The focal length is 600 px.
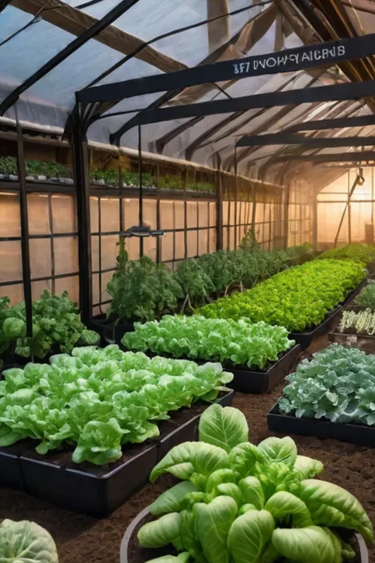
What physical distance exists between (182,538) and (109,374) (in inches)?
76.6

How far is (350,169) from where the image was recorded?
1912 cm

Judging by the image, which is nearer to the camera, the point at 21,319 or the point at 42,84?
the point at 21,319

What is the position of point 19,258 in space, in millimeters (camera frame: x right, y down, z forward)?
(-1735, -235, 6124)

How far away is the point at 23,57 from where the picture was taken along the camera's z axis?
5186 mm

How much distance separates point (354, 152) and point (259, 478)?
43.9 ft

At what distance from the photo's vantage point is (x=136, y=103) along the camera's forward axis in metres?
7.27

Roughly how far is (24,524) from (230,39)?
5.61 metres

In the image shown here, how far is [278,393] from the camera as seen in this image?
4726 mm

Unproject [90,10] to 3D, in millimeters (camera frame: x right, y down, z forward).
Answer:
(-772, -2144, 4834)

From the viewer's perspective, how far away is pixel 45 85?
19.1 feet

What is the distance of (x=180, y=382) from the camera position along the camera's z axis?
3.62m

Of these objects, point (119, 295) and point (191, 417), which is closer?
point (191, 417)

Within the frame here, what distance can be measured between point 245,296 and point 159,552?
533 cm

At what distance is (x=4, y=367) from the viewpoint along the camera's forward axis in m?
4.79

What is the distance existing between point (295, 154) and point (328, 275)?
5551 millimetres

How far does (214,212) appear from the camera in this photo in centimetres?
1160

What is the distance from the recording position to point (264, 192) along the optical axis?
15.5 meters

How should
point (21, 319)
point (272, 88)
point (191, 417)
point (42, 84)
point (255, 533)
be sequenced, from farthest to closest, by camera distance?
1. point (272, 88)
2. point (42, 84)
3. point (21, 319)
4. point (191, 417)
5. point (255, 533)

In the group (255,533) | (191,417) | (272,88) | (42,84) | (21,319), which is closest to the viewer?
(255,533)

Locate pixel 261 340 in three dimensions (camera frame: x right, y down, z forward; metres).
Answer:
(0.60, 0.48, 4.87)

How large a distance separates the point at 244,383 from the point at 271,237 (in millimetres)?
12049
